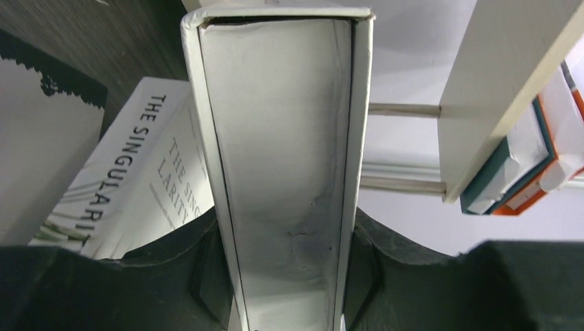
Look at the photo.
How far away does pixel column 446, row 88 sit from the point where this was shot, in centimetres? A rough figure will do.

52 centimetres or so.

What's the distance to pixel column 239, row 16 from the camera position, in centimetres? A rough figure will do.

Close to 7 centimetres.

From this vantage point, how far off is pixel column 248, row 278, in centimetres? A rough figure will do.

Roughly 11 centimetres.

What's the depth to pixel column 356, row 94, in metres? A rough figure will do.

0.08 metres.

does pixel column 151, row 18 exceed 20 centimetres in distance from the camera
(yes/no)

Yes.

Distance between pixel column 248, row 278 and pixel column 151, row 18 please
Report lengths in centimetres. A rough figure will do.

27 centimetres

